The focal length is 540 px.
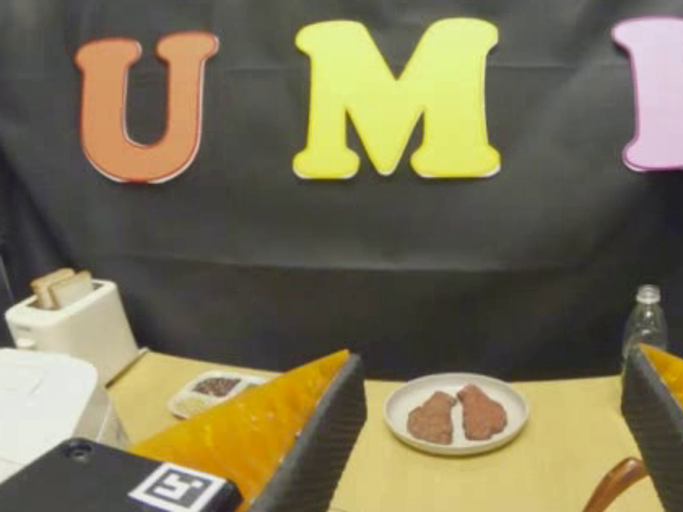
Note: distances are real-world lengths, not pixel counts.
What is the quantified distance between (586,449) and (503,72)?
70.7cm

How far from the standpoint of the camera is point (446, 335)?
92.7 cm

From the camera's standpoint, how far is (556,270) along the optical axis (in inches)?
33.98

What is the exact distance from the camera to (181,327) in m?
1.003

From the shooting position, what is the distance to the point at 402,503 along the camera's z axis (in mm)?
571

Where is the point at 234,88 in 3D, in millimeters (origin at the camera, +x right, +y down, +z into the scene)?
(-210, -334, 913)

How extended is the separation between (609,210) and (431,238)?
1.039 feet

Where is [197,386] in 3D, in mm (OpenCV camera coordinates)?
(-255, 256, 850)

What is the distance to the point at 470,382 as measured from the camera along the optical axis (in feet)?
2.627

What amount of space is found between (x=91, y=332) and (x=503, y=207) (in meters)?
0.756

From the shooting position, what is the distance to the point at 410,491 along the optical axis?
0.591 metres

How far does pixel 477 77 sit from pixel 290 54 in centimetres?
34.5

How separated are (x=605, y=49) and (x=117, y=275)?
3.482ft

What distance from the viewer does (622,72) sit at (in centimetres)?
76.5

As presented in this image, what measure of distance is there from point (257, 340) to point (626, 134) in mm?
800

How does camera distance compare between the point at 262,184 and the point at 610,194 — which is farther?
the point at 262,184

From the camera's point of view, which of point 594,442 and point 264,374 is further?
point 264,374

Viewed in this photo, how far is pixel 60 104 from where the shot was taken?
92.5 centimetres

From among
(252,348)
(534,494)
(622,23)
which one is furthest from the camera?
(252,348)

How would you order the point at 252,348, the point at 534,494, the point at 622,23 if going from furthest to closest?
the point at 252,348, the point at 622,23, the point at 534,494

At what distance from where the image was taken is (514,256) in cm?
86.9

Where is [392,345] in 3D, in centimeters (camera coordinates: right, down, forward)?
(8.6, 18.6, 94.7)
